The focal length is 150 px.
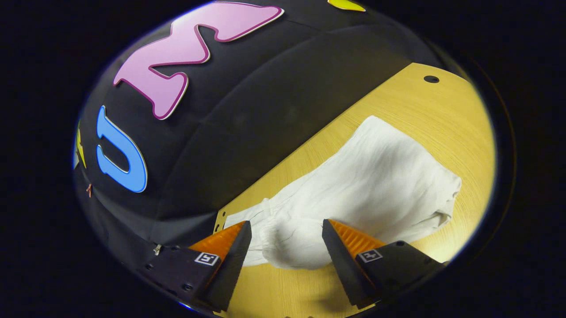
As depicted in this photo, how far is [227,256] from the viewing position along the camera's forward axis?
7.5 centimetres

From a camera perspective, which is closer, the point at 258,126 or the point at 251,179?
the point at 258,126

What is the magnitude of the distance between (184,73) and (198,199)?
1.495ft

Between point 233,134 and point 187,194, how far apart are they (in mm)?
316

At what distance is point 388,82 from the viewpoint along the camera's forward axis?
0.810ft

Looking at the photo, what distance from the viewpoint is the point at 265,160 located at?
0.390m

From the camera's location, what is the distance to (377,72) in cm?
24.0

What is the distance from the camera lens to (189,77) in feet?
0.603

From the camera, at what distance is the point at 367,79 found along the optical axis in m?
0.257

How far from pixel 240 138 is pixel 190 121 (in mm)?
129

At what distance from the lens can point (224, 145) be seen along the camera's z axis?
1.041 feet

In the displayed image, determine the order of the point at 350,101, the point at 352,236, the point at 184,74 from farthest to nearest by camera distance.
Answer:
1. the point at 350,101
2. the point at 184,74
3. the point at 352,236

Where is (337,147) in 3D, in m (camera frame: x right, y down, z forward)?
(0.110, -0.036, 0.277)

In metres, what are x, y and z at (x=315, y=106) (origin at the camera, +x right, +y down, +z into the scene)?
(0.074, -0.149, 0.300)

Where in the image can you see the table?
[434,115]

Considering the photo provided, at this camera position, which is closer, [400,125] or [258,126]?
[400,125]

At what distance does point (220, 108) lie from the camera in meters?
0.252

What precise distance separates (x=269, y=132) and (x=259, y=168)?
13.4cm
